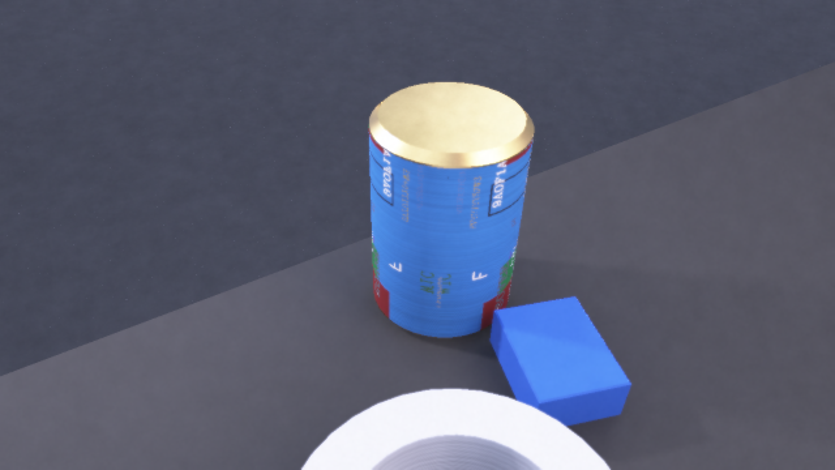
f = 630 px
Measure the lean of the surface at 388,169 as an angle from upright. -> About 0 deg.
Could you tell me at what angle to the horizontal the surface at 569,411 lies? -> About 90 deg.
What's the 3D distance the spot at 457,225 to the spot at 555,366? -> About 7.7cm.
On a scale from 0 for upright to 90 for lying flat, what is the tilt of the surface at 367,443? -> About 90 deg.
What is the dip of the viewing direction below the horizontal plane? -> About 39 deg.
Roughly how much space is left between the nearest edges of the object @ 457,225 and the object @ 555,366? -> About 0.5cm.
